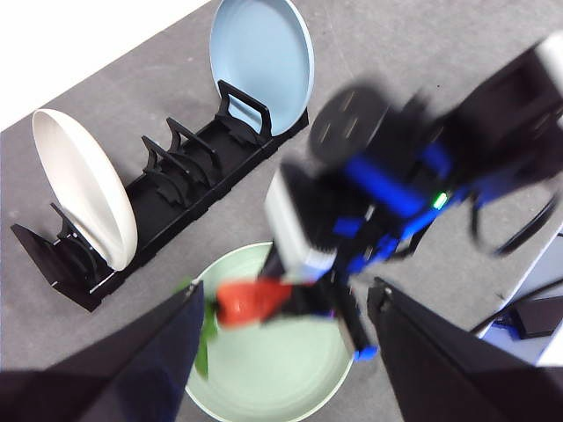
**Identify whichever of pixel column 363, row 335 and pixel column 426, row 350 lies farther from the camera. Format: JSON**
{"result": "pixel column 363, row 335"}

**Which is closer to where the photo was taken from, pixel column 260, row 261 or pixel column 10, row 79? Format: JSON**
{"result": "pixel column 260, row 261"}

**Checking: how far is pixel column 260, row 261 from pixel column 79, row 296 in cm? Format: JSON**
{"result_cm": 21.7}

